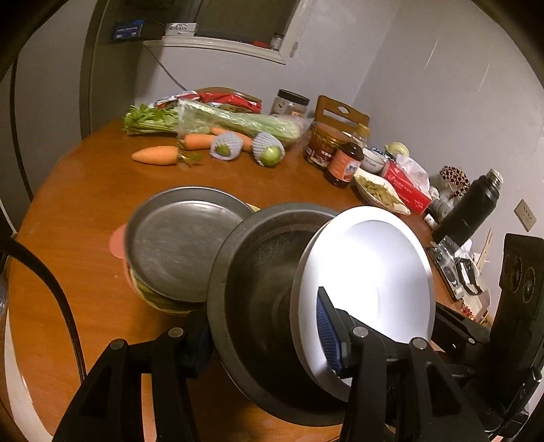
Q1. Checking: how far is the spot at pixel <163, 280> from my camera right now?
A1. 16.2 cm

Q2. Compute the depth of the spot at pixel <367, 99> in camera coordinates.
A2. 113.7 cm

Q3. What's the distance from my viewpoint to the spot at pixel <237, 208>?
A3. 23.2 cm

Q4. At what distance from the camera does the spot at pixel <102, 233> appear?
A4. 19.0 cm

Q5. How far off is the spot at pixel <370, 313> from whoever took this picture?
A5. 13.7 cm

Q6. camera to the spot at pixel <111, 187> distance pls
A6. 23.8 cm

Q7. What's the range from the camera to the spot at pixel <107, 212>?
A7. 21.0 cm

